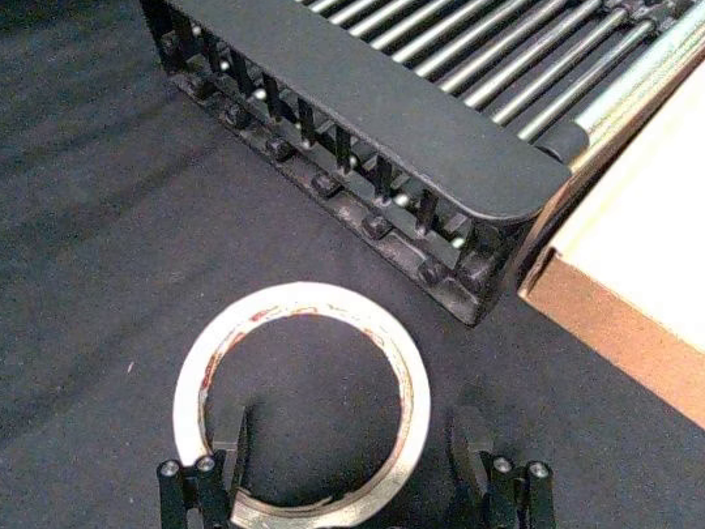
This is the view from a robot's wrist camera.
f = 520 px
Tell me the distance from the viewpoint to the white tape @ <300, 401>. (Unit: inches) Digits only.
7.6
I want to know how far point <615, 335> is from the camera. (Unit: inches) Digits only.
7.4
From this vantage point, how far off is point <133, 60>, in inches? Digits only.
11.7
Tell me how far into the scene point <278, 327> sits, measured from the camera. (Unit: inches) Digits only.
8.2
dist point <562, 435> to the white tape @ <300, 401>, in inches? Digits only.
3.8
What depth would a depth sensor at the camera report for point <150, 145>, in inches? Digits only.
10.3
What's the camera depth reading for point <244, 47>, in inches? Digits only.
6.6
